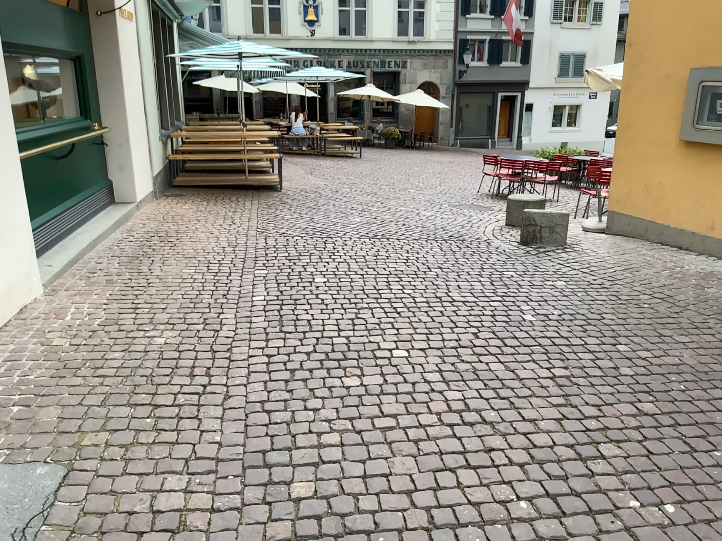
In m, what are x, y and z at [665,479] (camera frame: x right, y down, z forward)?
(1.26, 0.85, 2.44)

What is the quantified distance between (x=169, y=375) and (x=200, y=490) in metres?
1.10

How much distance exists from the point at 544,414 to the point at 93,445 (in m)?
2.09

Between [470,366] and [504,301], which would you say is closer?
[470,366]

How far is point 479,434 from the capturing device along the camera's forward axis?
276 cm

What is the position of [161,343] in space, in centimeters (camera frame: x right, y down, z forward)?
(-120, 45, 372)

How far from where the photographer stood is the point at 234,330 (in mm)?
3980

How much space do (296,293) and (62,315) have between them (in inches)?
65.5

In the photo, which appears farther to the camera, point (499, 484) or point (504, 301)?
point (504, 301)

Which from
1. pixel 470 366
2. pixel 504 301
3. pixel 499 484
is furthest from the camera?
pixel 504 301

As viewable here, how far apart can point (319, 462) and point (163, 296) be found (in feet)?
8.21

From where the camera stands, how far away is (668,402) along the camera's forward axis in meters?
3.08

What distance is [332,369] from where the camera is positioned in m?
3.42

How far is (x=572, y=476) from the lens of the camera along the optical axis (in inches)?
96.1

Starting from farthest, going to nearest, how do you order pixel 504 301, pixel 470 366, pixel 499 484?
pixel 504 301, pixel 470 366, pixel 499 484

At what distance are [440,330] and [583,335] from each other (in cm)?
96

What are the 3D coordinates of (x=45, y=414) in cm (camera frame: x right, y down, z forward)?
(-146, 67, 282)

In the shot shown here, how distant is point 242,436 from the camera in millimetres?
2723

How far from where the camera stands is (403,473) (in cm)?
246

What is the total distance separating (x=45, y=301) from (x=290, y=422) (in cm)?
246

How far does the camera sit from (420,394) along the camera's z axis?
312cm

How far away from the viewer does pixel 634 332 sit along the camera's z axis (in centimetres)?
410
